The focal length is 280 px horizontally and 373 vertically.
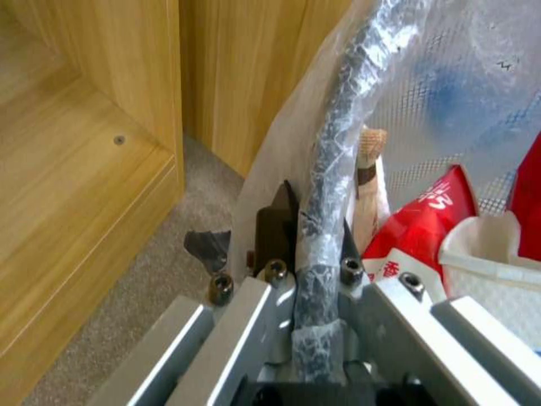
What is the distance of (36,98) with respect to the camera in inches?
14.82

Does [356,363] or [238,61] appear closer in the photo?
[356,363]

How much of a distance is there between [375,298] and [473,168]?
0.157 metres

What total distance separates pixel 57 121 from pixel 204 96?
20.5 centimetres

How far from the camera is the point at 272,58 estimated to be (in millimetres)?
367

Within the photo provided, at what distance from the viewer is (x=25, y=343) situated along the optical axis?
275 millimetres

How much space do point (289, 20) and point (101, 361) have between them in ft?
1.287

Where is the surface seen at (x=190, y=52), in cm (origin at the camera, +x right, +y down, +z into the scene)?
(-12.3, -17.9, 42.5)

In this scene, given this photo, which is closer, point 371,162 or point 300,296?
point 300,296

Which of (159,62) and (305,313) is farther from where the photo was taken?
(159,62)

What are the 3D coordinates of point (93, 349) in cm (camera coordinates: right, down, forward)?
(-22.3, 13.7, 34.6)

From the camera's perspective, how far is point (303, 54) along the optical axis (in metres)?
0.342

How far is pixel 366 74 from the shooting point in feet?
0.354

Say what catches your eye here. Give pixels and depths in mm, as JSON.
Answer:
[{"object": "red-white carton", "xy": [416, 230], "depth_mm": 179}]

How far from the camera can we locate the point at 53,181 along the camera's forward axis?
0.332 meters

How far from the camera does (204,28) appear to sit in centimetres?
39.0

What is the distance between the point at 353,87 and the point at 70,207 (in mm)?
348

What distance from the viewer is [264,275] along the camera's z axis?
0.103 metres
